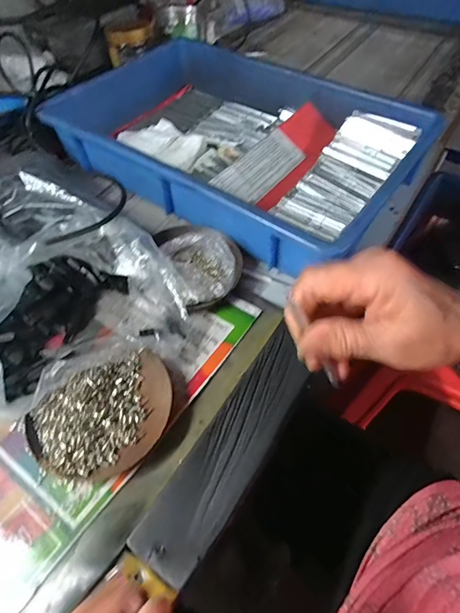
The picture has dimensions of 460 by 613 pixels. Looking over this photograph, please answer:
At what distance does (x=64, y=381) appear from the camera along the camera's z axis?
32.1 centimetres

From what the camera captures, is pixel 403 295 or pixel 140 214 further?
pixel 140 214

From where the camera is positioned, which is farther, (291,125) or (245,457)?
(291,125)

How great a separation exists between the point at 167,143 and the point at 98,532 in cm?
47.4

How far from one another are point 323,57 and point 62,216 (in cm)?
72.9

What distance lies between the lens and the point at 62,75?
0.55 m

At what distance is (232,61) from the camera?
0.60m

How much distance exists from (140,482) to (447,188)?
2.102 ft

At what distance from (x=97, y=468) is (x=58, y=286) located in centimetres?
18.4

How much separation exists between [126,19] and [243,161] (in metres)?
0.41

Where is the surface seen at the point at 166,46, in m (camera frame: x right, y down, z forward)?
(-0.098, -0.406, 0.597)

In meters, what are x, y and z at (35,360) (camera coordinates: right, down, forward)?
(-0.177, 0.049, 0.349)

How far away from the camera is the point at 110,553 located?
26.2cm

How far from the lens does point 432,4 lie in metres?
0.89

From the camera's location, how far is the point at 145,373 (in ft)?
1.10

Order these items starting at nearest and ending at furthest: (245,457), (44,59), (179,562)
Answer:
1. (179,562)
2. (245,457)
3. (44,59)

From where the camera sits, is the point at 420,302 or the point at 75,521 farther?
the point at 75,521

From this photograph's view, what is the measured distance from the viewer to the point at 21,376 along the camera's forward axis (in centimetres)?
32.7

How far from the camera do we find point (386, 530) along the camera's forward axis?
38.3 centimetres

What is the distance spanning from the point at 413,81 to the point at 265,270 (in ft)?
1.86

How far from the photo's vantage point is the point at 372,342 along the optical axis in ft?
0.71

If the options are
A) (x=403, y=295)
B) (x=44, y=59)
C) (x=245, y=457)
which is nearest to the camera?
(x=403, y=295)

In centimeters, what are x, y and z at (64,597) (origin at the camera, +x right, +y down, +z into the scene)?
(-10.7, 18.8, 24.8)
